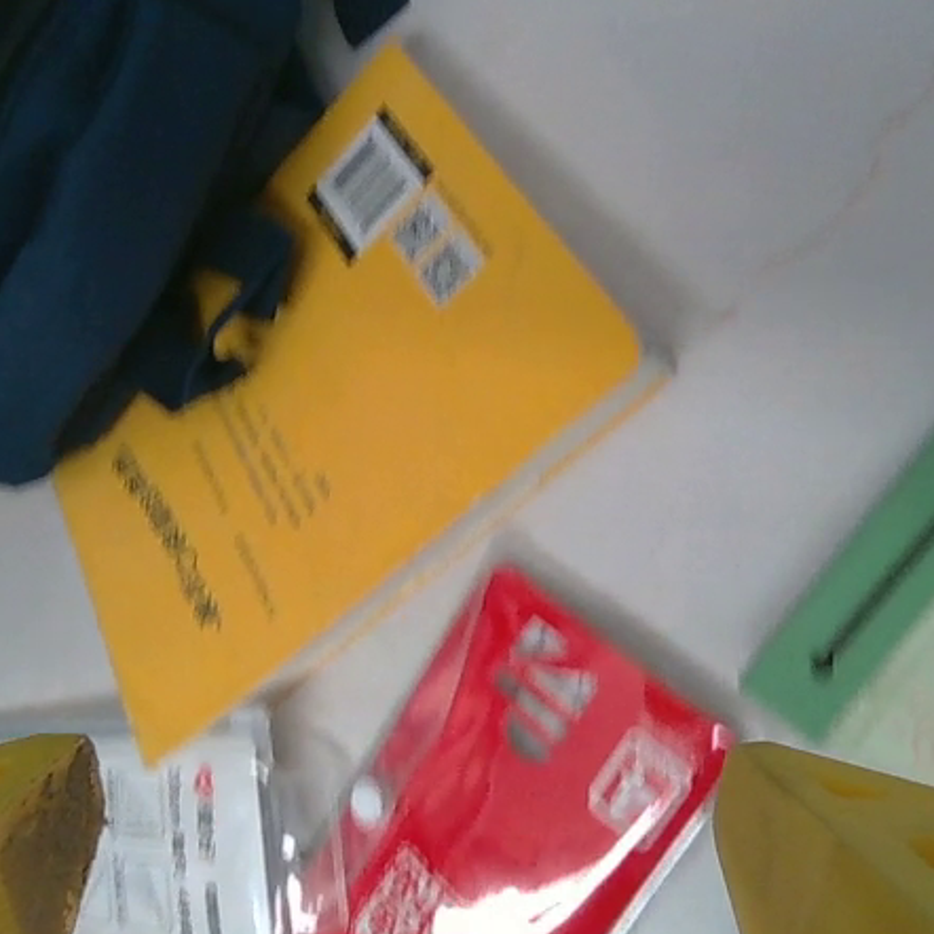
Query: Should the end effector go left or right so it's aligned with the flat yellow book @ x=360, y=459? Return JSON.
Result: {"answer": "left"}
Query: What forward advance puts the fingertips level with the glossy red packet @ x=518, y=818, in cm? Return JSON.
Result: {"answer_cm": 8.5}
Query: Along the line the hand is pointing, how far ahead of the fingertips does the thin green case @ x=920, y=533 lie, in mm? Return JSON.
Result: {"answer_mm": 76}
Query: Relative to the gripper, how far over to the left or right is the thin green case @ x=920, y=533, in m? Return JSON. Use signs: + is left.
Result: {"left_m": -0.103}
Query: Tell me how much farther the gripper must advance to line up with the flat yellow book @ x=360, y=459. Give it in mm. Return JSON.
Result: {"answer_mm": 153}
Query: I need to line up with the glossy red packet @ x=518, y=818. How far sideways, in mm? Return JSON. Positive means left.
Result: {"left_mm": -29}
